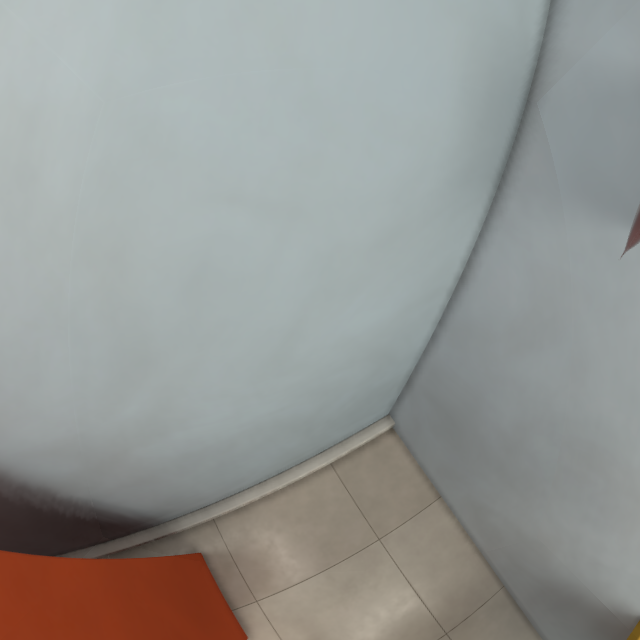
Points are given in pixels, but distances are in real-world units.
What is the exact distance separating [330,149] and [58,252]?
301mm

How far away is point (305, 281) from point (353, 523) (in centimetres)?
120.4

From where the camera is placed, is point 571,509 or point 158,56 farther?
point 571,509

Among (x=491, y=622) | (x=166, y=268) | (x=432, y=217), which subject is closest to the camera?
(x=166, y=268)

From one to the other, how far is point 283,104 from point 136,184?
0.504 ft

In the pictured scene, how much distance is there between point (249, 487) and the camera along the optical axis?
48.59 inches

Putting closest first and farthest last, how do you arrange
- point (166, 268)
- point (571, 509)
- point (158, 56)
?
1. point (158, 56)
2. point (166, 268)
3. point (571, 509)

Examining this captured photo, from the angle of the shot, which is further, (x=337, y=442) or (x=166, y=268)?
(x=337, y=442)

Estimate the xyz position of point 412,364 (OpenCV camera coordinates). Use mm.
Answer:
(316, 152, 1058)

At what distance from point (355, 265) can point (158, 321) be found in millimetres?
300

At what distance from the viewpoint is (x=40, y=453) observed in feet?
1.302

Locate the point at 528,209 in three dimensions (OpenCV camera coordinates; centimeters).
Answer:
(39.4, -20.9, 49.3)

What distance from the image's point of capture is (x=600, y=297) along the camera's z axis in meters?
0.414

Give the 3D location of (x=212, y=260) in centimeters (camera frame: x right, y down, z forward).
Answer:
(-12.3, -6.8, 34.8)

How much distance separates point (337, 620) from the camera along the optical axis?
3.003 feet

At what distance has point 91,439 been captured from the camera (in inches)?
17.83

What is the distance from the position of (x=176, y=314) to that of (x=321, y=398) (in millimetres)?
545

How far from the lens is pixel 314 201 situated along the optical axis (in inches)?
14.22

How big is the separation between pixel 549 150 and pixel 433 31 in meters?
0.311

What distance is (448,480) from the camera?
1152mm

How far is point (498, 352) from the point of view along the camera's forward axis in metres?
0.708

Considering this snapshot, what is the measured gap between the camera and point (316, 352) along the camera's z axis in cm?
63.5

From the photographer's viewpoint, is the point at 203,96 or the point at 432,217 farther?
the point at 432,217
